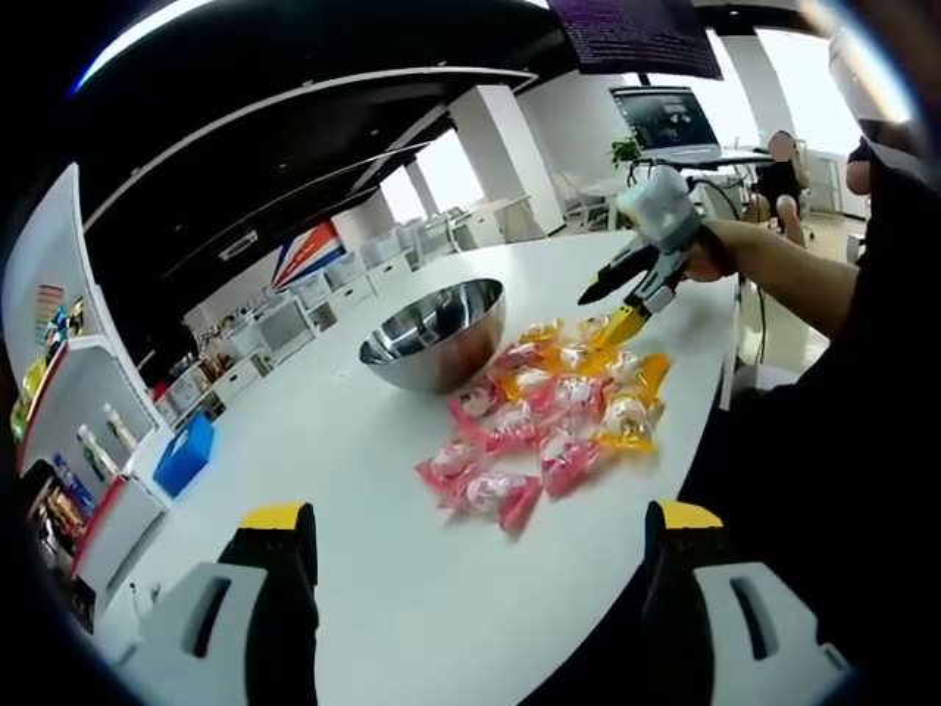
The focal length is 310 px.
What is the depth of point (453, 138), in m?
4.52
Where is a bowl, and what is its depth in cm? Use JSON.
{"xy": [449, 349], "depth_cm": 30.4}
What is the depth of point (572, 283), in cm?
53.1
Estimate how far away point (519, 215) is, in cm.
369.4
